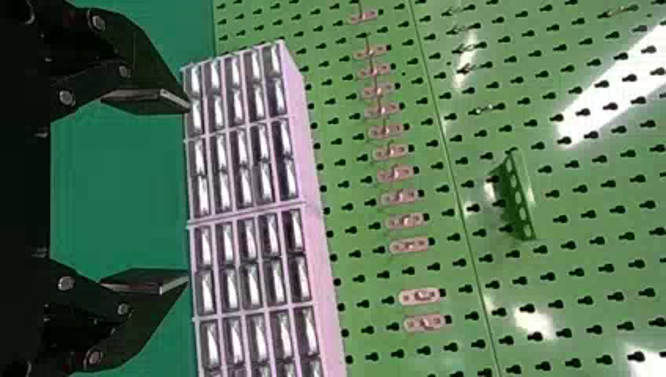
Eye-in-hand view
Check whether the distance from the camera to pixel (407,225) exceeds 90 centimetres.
Nope

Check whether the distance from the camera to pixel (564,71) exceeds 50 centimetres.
Yep

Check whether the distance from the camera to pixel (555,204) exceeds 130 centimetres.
Nope

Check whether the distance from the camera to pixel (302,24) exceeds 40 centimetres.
Yep

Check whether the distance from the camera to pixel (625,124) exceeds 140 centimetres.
Nope

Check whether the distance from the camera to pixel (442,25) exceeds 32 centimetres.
Yep

